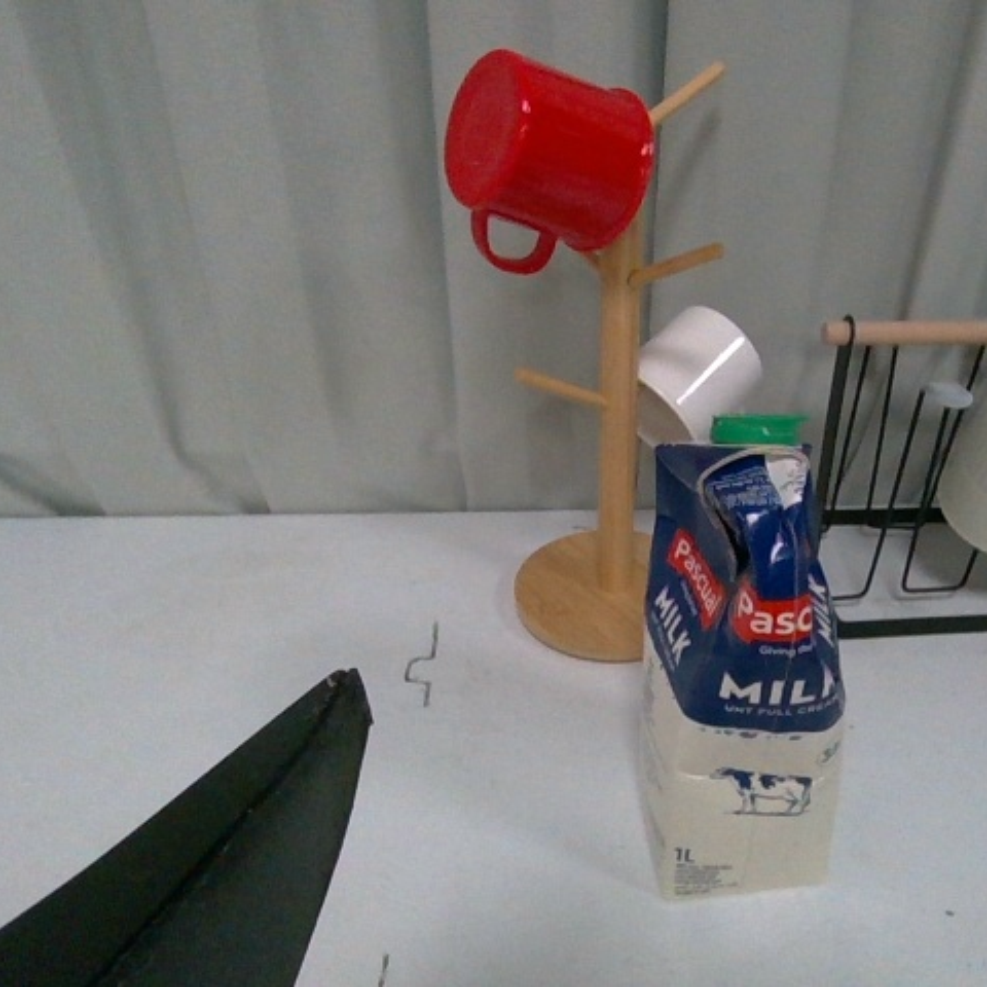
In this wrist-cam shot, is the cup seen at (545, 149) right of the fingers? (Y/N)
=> N
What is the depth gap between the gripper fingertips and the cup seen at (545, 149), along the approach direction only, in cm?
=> approximately 28.4 cm
